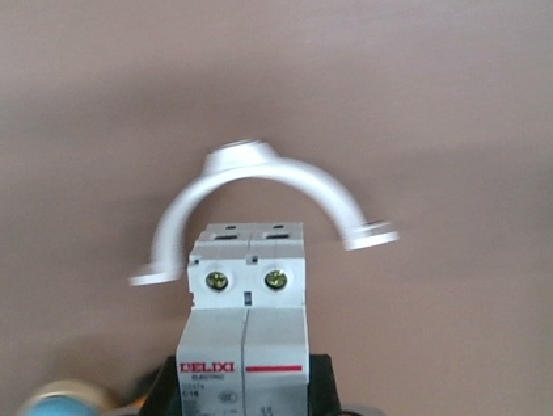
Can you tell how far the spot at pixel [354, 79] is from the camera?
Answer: 282mm
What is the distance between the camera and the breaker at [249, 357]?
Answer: 140mm
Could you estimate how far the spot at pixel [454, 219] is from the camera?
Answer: 306mm
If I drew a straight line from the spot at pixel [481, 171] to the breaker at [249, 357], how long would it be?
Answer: 211mm
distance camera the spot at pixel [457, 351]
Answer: 335mm
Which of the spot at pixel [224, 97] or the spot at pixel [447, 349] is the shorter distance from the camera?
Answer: The spot at pixel [224, 97]
